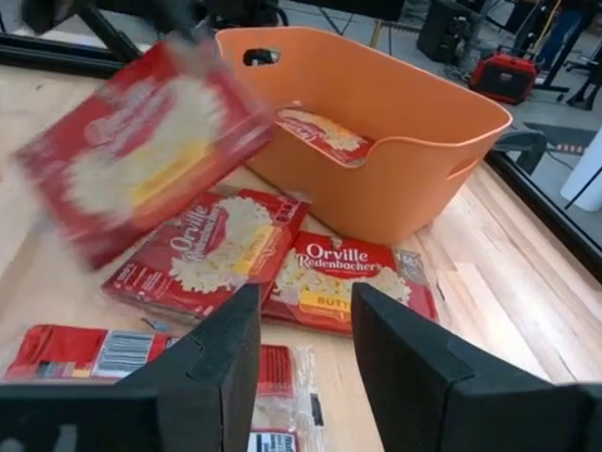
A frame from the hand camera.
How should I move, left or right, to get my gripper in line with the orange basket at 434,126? Right, no doubt.
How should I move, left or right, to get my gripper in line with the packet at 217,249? Left, no doubt.
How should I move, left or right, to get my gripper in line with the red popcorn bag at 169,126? Left, no doubt.
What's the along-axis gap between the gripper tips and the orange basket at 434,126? Approximately 36.5 cm.
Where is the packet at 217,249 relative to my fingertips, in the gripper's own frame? It's 5.3 cm left, 6.9 cm down and 19.1 cm forward in the gripper's frame.
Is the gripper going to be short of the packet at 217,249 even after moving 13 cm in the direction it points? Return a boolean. true
